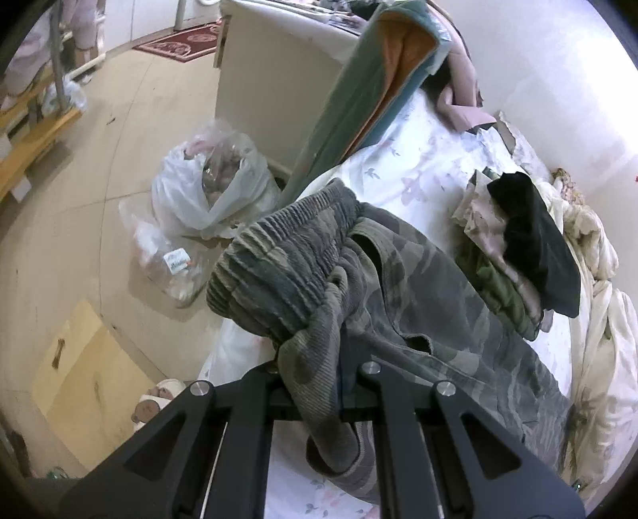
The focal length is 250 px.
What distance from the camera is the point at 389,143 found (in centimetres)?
30.9

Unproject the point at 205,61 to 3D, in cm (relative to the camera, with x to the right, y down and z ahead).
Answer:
(-72.2, -121.8, 103.6)

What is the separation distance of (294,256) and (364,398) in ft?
0.184

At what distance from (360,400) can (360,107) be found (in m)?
0.285

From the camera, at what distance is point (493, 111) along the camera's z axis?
0.952m

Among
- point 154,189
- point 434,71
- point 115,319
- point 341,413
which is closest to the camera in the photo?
point 341,413

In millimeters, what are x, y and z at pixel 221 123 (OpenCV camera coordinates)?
(-301, -406, 622)

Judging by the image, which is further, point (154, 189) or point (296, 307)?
point (154, 189)

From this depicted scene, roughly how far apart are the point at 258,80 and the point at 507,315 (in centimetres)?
68.4

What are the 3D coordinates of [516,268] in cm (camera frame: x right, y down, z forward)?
(27.8, 1.6, 26.7)

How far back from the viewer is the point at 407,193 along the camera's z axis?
30.3 cm

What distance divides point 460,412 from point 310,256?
0.077 m

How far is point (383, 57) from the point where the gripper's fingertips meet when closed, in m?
0.252

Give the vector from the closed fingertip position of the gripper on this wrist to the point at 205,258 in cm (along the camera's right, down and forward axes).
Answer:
(-29.9, -3.0, 45.6)

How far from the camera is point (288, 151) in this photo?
1.943ft

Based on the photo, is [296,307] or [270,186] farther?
[270,186]

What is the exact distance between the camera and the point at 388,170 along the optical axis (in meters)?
0.293

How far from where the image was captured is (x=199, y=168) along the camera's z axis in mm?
519

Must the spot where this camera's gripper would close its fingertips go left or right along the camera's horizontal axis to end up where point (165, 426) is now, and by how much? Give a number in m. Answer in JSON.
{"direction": "left", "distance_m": 0.042}

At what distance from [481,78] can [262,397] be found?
155.8 cm

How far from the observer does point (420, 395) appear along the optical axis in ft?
0.210

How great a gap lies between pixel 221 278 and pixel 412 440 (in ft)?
0.261

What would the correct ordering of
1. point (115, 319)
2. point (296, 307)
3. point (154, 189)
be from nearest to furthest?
point (296, 307), point (115, 319), point (154, 189)

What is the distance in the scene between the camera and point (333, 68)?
35.2 centimetres

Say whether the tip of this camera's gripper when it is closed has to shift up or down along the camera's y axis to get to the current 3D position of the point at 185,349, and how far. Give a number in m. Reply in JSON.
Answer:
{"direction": "down", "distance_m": 0.202}

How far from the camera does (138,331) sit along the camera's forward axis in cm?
48.9

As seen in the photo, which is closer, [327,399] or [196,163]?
[327,399]
